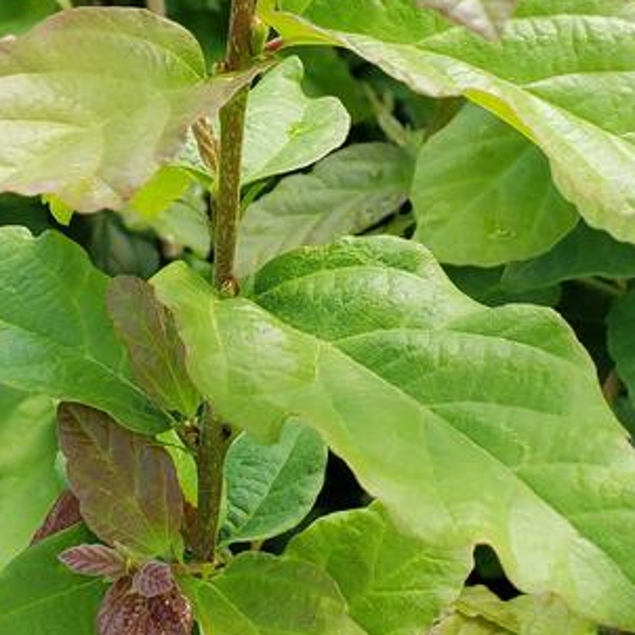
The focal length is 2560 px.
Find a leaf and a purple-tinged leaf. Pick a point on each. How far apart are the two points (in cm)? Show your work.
Leaf: pixel (440, 415), depth ≈ 54.2 cm
Purple-tinged leaf: pixel (123, 482), depth ≈ 57.8 cm
Gap across the image ≈ 7.3 cm
Depth gap = 57.8 - 54.2 = 3.6 cm
Distance = sqrt(gap across the image^2 + depth gap^2) = sqrt(7.3^2 + 3.6^2) = 8.1 cm
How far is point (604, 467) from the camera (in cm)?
53.5
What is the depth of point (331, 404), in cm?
53.2
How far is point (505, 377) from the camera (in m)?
0.548
